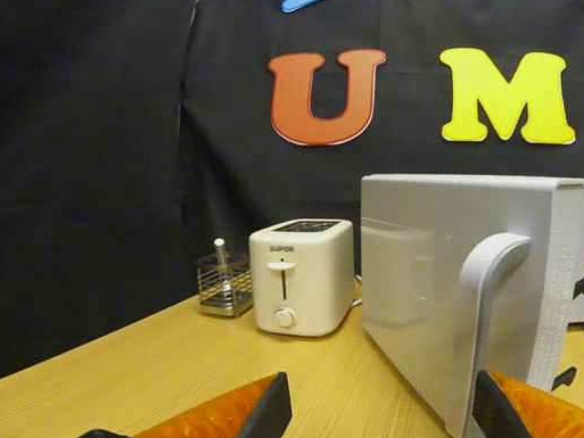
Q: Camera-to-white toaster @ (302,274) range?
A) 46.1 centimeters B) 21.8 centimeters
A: A) 46.1 centimeters
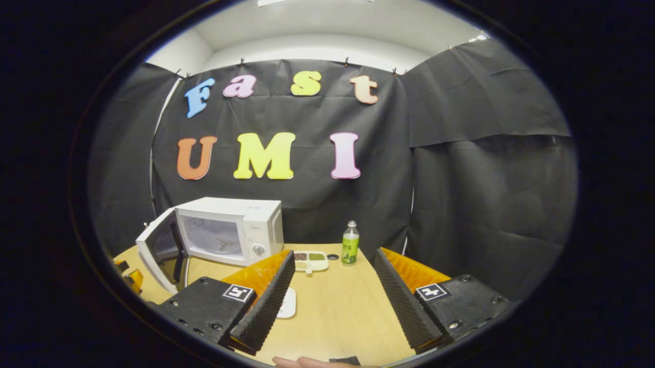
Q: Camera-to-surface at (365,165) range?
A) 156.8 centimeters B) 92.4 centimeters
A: B) 92.4 centimeters
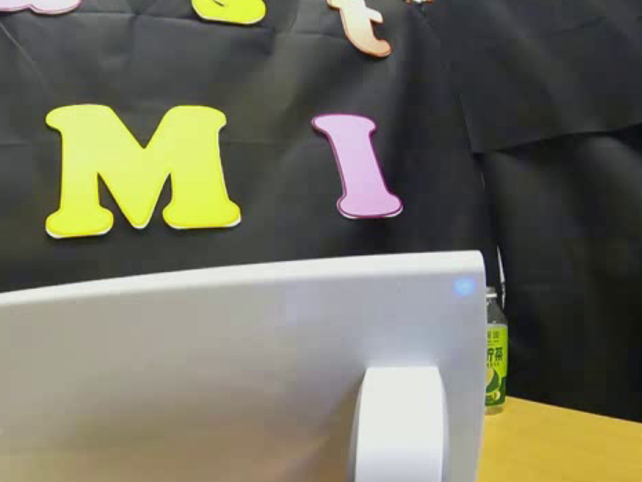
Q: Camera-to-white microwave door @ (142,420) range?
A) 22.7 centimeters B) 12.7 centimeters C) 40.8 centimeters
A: B) 12.7 centimeters
